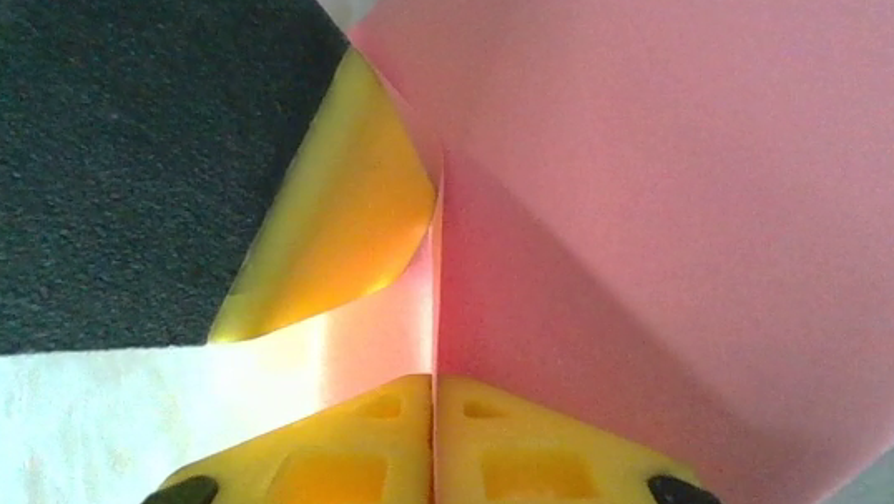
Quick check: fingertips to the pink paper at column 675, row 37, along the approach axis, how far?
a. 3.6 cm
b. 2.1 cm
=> b. 2.1 cm
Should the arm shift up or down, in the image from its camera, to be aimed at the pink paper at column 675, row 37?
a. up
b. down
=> a. up
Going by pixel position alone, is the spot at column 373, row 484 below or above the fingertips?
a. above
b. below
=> b. below
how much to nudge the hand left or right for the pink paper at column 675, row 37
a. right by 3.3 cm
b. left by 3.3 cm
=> a. right by 3.3 cm
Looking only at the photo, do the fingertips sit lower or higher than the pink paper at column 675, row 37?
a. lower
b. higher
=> a. lower
